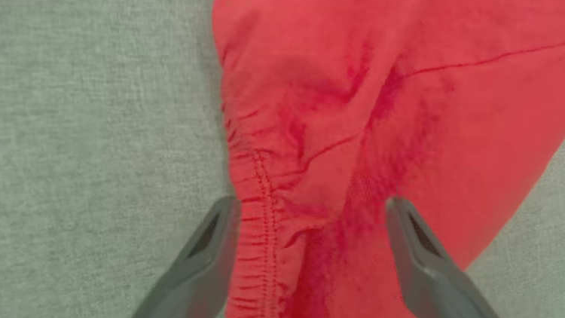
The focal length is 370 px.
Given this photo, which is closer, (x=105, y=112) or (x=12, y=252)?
(x=12, y=252)

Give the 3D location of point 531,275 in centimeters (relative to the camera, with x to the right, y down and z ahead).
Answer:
(14.5, 6.7, 19.9)

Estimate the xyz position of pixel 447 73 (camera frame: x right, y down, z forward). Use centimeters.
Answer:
(7.2, -3.8, 16.2)

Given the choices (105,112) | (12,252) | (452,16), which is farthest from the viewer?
(452,16)

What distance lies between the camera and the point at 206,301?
0.080 m

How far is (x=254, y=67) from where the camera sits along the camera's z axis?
5.49 inches

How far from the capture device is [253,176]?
0.147 meters

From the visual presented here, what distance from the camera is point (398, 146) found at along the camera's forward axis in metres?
0.158

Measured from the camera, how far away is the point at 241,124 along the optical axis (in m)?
0.145

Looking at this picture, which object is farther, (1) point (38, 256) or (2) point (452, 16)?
(2) point (452, 16)

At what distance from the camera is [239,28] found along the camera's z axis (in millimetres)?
141

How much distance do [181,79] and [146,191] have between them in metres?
0.050

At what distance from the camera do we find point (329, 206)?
0.140m

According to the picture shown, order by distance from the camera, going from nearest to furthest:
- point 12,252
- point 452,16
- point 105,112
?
point 12,252, point 105,112, point 452,16

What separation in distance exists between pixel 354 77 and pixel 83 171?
0.109 m

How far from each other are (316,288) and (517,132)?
116 mm

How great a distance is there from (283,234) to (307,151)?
0.034 meters

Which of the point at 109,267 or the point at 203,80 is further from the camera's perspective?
the point at 203,80

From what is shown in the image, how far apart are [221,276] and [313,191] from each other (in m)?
0.061

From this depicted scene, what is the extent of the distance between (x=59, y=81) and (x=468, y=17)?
0.578 ft

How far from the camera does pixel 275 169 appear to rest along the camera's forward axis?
144 millimetres

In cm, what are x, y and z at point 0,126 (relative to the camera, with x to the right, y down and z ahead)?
(-10.2, -1.2, 13.6)

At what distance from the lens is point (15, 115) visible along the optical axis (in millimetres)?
139
